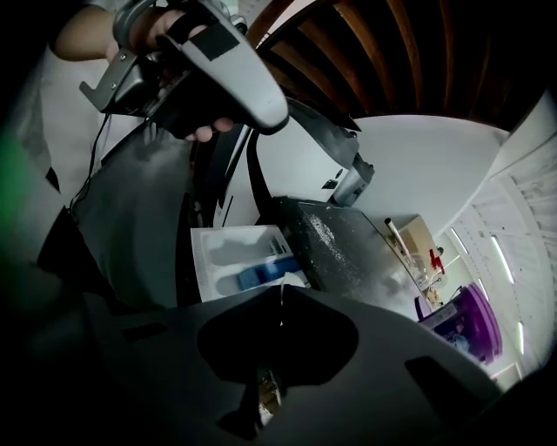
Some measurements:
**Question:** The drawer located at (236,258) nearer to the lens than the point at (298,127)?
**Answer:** yes

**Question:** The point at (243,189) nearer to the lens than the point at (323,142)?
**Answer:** no

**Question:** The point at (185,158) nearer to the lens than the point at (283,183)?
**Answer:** no

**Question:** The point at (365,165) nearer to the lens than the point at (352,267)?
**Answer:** no

